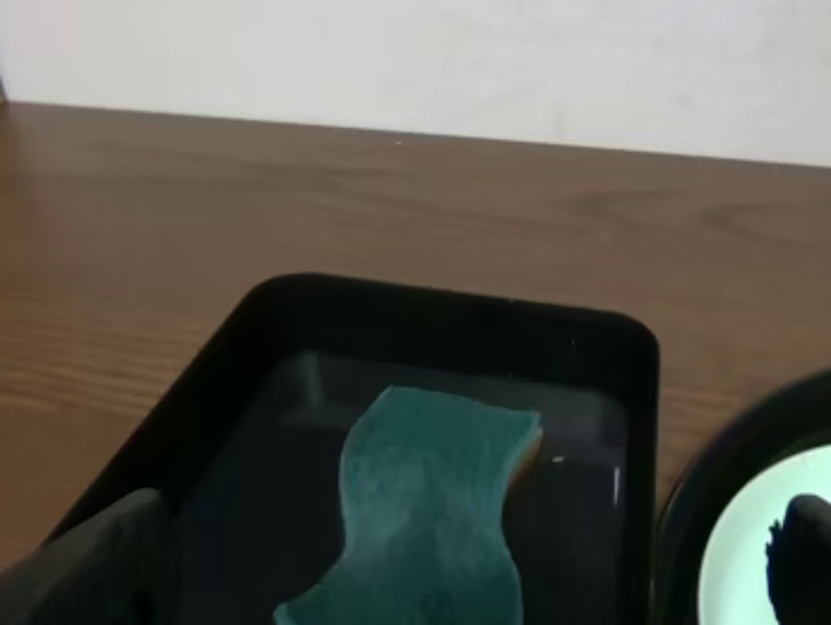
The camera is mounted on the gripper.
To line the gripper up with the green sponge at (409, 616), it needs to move 19 mm to the left.
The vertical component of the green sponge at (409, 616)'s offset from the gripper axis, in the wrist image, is 128 mm down.
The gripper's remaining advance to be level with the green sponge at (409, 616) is 92 mm.
